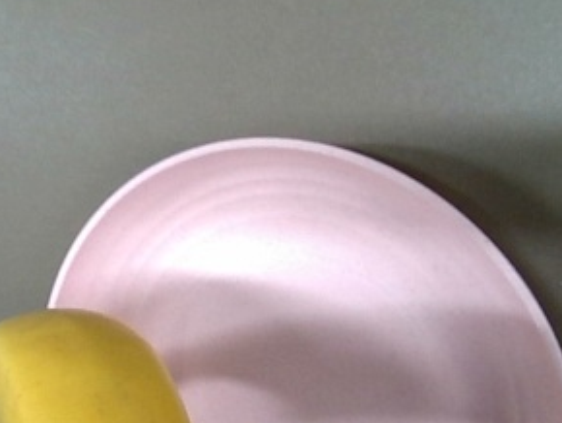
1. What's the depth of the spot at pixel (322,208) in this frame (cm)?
26 centimeters or so.
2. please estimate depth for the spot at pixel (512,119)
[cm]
Roughly 24 centimeters from the viewpoint.
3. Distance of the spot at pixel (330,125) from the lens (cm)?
26 centimeters.
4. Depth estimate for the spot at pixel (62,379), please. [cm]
It's about 14 centimeters away.
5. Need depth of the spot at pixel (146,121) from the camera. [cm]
29 centimeters.
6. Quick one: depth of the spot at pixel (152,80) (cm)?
Looks like 29 centimeters.
